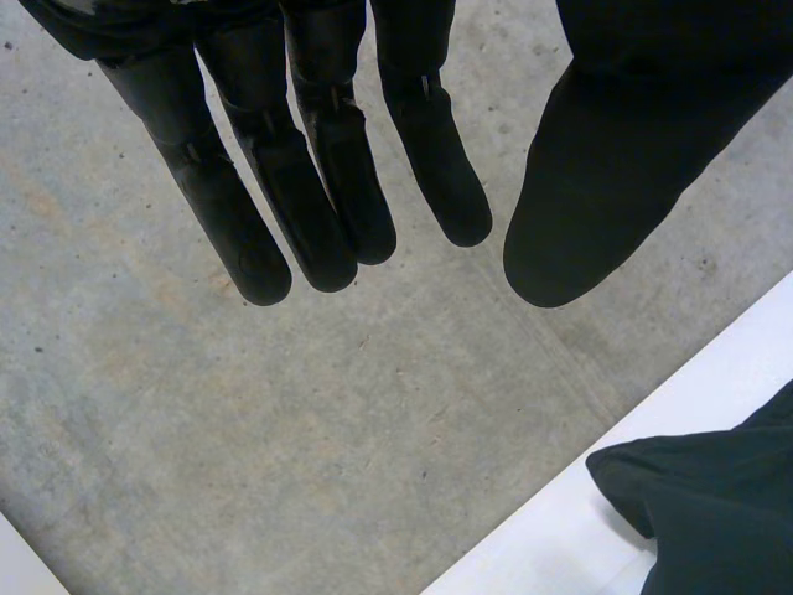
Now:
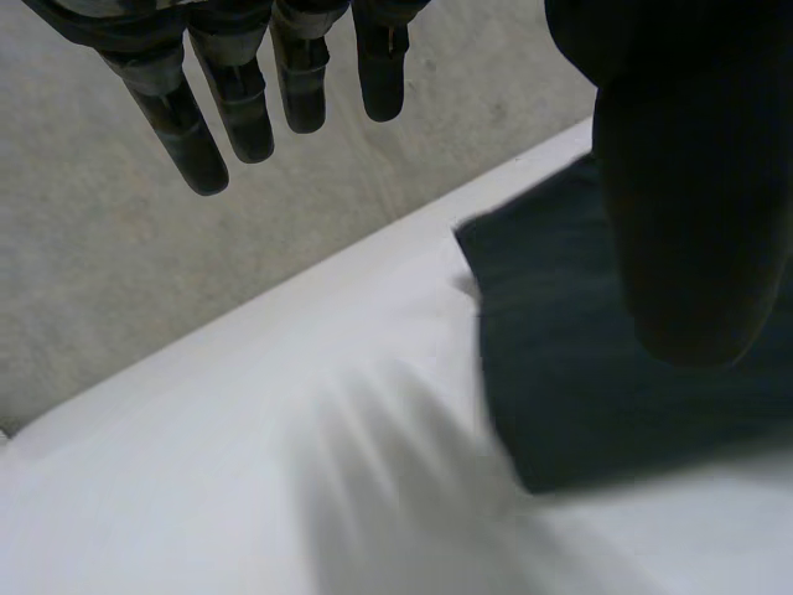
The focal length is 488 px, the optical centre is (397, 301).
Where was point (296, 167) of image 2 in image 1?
[489, 391]
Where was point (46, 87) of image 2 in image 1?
[238, 373]
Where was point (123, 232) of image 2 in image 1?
[319, 503]
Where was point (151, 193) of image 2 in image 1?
[343, 455]
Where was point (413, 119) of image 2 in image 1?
[609, 304]
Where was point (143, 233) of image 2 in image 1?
[339, 500]
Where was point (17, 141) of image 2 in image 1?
[217, 432]
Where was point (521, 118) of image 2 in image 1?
[737, 266]
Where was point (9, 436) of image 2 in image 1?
out of view
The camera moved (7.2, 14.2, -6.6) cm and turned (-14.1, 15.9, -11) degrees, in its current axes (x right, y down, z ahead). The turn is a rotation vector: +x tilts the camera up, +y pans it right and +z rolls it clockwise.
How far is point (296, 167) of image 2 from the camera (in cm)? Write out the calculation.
In image 1: (489, 391)
Lens distortion: small
Corrected for the turn = (489, 391) rotated by (14.1, -15.9, 11) degrees = (345, 272)
Parallax in y = 272 − 167 = 105 px
Pixels from centre = 272 − 301 = -29 px
Depth = (focal length × move down − pixels from centre × move ahead) / parallax = (488 × 14.2 − (-29) × (-6.6)) / 105 = (6929.6 − 191.4) / 105 = 6738.2 / 105 = 64.2 cm
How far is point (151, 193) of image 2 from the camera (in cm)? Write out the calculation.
In image 1: (343, 455)
Lens distortion: small
Corrected for the turn = (343, 455) rotated by (14.1, -15.9, 11) degrees = (185, 310)
Parallax in y = 310 − 193 = 117 px
Pixels from centre = 310 − 301 = 9 px
Depth = (focal length × move down − pixels from centre × move ahead) / parallax = (488 × 14.2 − 9 × (-6.6)) / 117 = (6929.6 − (-59.4)) / 117 = 6989 / 117 = 59.7 cm
